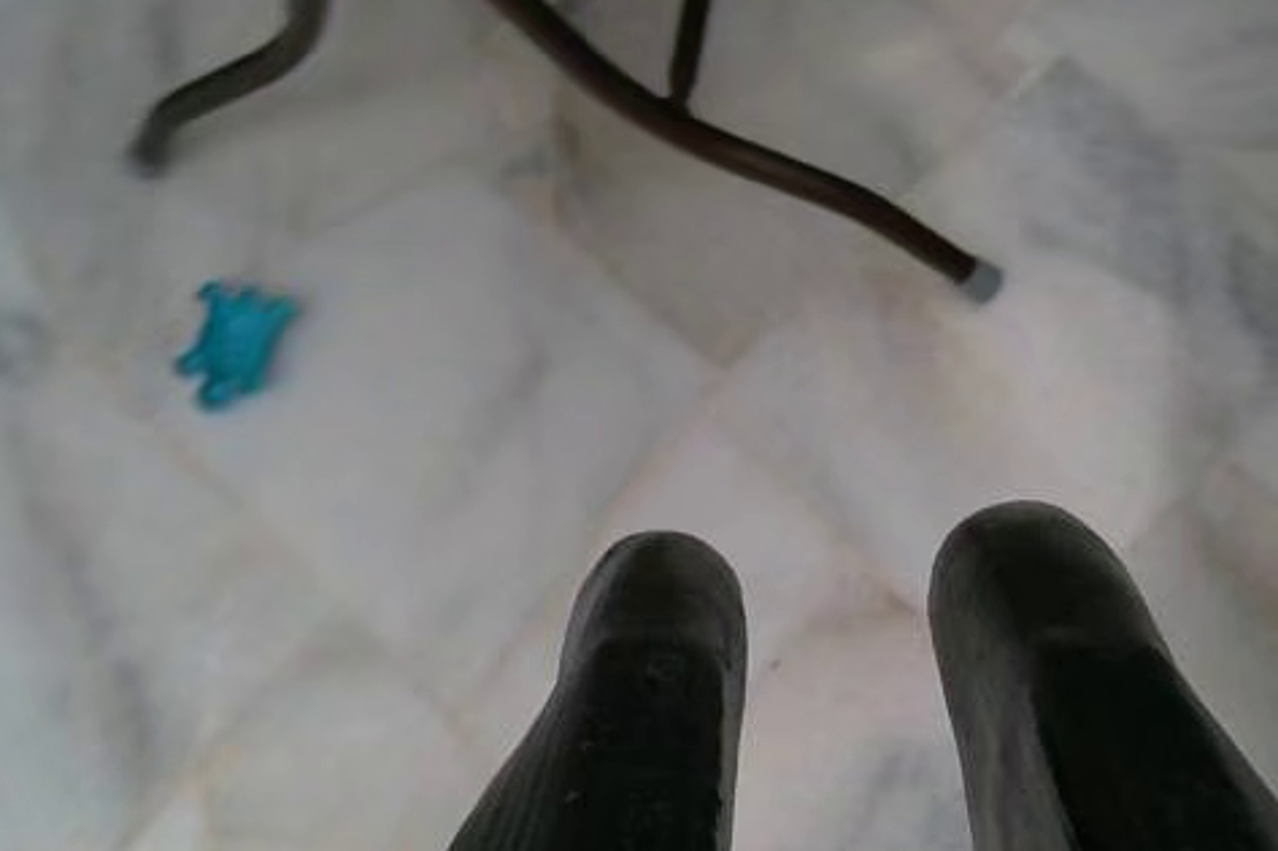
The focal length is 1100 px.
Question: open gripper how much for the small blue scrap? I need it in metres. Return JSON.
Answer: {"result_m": 0.058}

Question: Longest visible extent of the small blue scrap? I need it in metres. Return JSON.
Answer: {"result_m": 0.098}

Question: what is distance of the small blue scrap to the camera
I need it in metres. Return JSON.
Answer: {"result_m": 0.772}

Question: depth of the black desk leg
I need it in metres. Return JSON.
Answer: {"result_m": 0.623}

